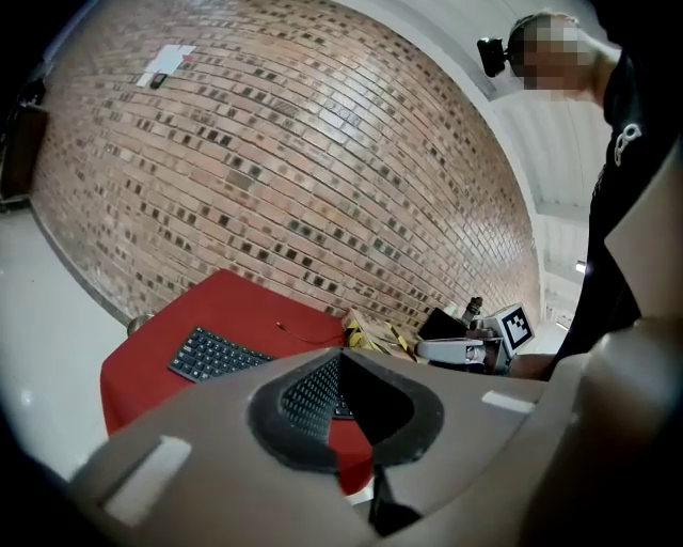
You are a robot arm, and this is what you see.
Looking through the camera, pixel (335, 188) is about 645 millimetres away.
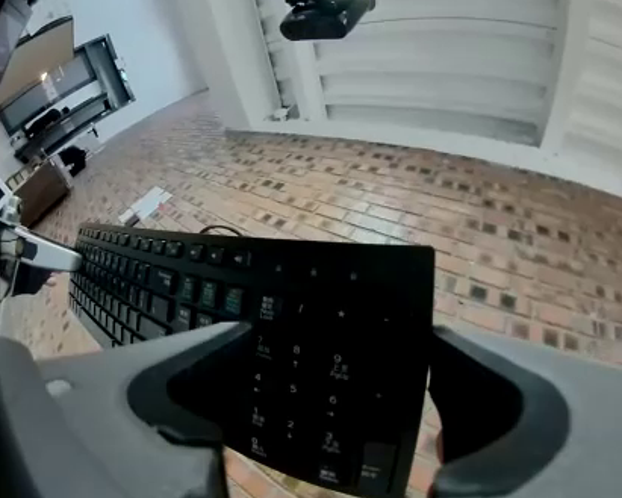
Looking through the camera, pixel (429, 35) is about 811 millimetres away.
